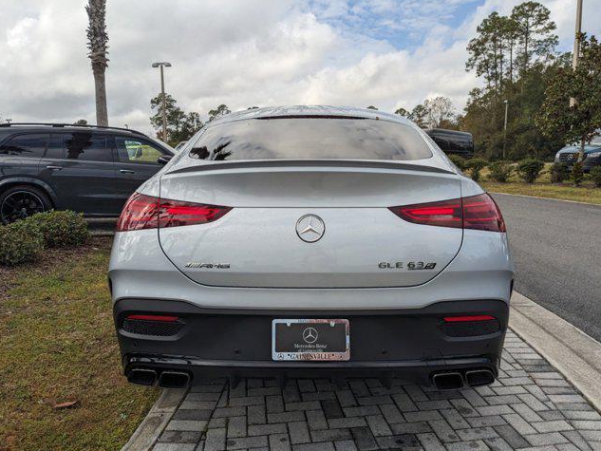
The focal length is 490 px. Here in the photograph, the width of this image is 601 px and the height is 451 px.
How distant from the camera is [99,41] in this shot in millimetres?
13320

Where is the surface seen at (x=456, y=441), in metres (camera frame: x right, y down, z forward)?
(0.78, 1.08, 2.45)

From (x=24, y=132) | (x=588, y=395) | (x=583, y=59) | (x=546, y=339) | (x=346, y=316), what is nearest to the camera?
(x=346, y=316)

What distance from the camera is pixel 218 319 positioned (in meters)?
2.17

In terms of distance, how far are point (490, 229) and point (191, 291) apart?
4.63 feet

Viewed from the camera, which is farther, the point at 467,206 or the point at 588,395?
the point at 588,395

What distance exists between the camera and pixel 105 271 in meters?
5.77

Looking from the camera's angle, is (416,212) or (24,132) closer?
(416,212)

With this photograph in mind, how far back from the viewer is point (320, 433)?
8.23ft

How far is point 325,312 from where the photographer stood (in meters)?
2.14

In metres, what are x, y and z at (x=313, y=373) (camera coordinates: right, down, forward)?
(0.06, 0.66, 2.18)

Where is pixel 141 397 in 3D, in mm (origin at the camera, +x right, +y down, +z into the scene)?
(-948, 1027, 2922)

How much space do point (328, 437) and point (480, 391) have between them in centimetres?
109

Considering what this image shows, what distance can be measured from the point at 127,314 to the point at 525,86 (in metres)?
51.0

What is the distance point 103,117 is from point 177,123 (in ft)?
202

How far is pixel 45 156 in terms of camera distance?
317 inches

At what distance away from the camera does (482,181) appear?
70.4 ft

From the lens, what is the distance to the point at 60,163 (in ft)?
26.4

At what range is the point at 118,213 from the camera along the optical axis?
8208 millimetres

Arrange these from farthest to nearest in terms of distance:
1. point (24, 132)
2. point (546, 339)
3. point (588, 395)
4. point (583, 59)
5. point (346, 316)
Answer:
point (583, 59)
point (24, 132)
point (546, 339)
point (588, 395)
point (346, 316)

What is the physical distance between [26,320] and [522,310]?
171 inches

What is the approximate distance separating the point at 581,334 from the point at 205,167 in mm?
3288

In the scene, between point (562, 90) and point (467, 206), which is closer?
point (467, 206)
